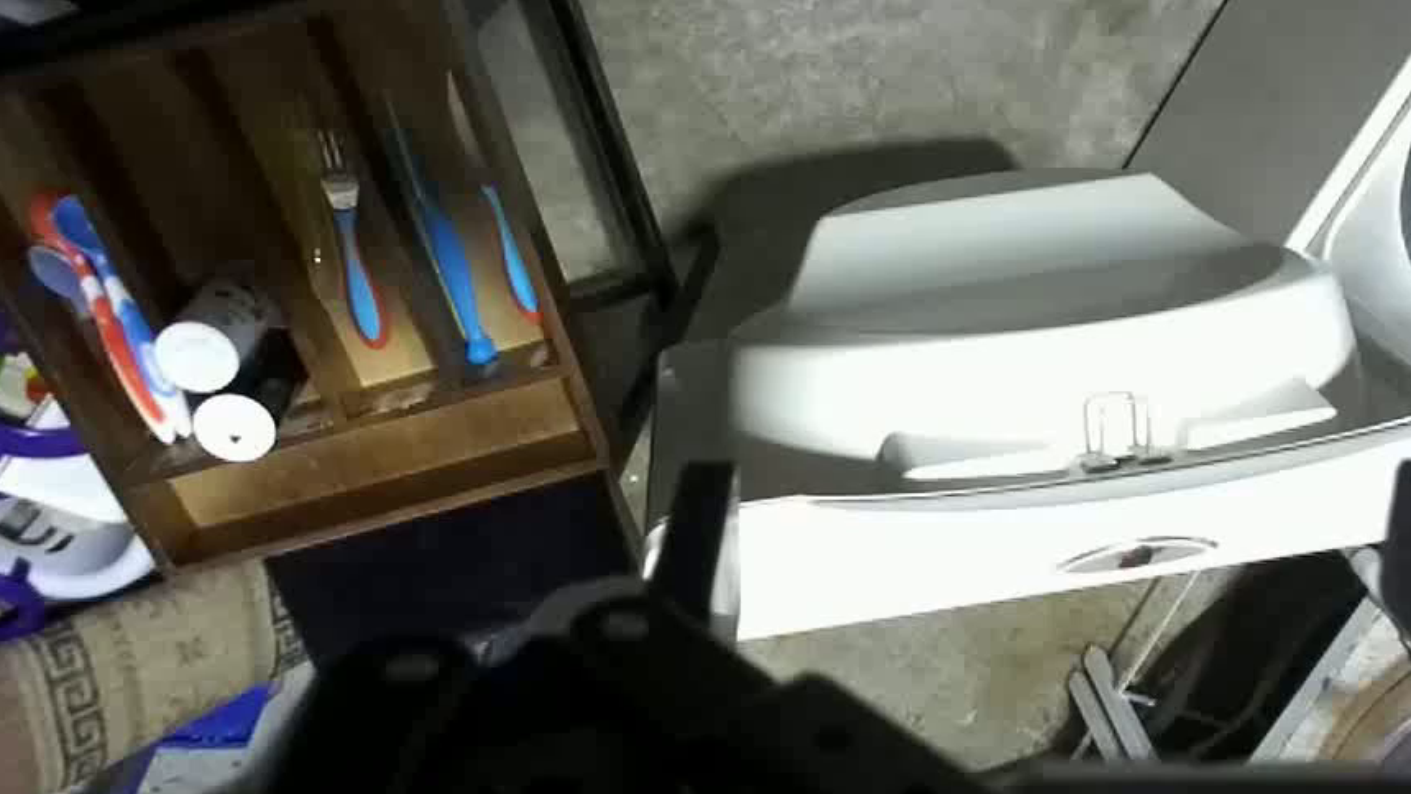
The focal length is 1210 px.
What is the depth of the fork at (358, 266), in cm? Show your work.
Physical span ≈ 12.8 cm
Endpoints: (328, 128), (376, 346)
Apparent span = √((376 − 328)² + (346 − 128)²) = 223 px
Distance from the camera = focal length × physical span ÷ apparent span = 1210 × 12.8 ÷ 223 = 69.5 cm
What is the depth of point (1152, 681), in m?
1.882
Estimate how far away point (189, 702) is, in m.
1.235
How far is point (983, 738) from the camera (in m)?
2.031
